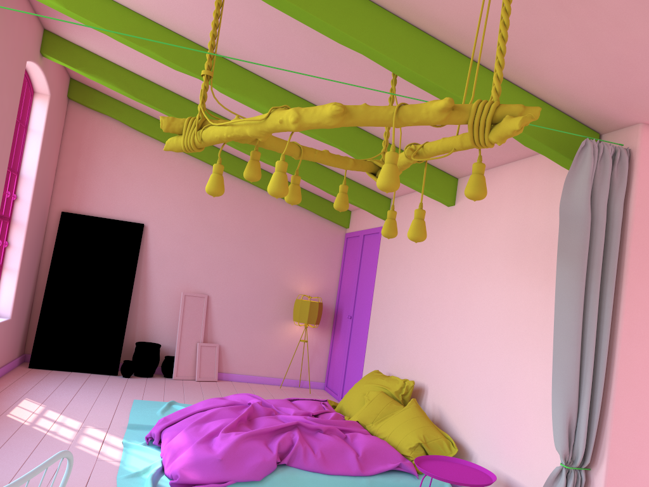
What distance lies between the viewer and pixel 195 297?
854 cm

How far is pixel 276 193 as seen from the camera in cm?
261

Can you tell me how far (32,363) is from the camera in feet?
25.0

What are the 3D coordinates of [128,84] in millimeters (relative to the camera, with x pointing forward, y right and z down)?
(6685, -2333, -1965)

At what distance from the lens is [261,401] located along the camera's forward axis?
5.31m

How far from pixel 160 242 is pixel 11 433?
4.02m

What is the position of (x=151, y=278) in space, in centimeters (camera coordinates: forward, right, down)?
(848, -261, 43)

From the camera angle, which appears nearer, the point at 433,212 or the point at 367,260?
the point at 433,212

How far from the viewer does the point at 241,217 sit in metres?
8.86

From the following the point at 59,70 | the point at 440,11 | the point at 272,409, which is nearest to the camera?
the point at 440,11

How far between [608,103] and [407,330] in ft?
11.6

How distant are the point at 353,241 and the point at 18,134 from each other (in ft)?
15.9

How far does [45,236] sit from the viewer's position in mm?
8111

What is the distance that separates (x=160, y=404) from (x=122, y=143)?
4.00m

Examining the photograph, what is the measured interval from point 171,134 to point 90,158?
1225 mm

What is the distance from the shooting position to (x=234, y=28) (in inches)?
177

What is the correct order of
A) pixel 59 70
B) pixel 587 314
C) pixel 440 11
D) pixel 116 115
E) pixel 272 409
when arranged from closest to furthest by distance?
pixel 440 11, pixel 587 314, pixel 272 409, pixel 59 70, pixel 116 115

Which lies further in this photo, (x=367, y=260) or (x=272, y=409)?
(x=367, y=260)

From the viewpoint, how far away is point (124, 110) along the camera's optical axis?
8.31 m

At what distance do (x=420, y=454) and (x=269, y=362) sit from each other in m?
4.45

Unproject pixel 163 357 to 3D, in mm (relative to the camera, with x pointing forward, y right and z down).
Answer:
(8496, -2429, 1622)

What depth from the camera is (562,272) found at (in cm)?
351

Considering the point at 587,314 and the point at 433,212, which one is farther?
the point at 433,212
